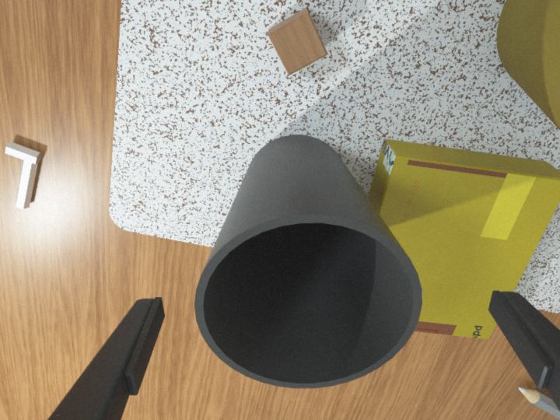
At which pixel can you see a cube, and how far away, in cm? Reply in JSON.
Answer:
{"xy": [297, 41], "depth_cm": 18.9}

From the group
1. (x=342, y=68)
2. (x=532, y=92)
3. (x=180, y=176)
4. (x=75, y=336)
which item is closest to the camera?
(x=532, y=92)

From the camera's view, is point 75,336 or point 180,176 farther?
point 75,336

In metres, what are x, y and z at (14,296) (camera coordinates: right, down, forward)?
(-0.168, 0.055, 0.281)

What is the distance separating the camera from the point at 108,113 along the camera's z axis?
22.4 centimetres

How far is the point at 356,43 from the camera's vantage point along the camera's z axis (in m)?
0.208

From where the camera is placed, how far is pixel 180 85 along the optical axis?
0.217 metres

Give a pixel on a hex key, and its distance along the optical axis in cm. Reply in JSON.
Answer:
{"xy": [26, 172], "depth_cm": 23.2}

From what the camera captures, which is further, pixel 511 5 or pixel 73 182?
pixel 73 182

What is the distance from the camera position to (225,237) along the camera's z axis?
5.74 inches

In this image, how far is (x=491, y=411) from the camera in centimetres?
33.9

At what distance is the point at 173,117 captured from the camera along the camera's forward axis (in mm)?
224

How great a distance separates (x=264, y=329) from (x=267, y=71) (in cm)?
12.0

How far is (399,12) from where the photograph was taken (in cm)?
20.1

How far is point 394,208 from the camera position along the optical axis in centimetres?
22.3

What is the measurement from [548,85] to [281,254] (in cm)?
13.6

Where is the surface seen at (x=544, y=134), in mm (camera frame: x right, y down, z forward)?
(137, -39, 230)

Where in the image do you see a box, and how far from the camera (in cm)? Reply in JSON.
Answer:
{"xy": [463, 225], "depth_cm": 22.8}

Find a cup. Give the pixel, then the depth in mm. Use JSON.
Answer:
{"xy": [306, 274], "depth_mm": 218}

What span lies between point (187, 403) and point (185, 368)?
0.038 metres

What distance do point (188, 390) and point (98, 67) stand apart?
23.0 cm
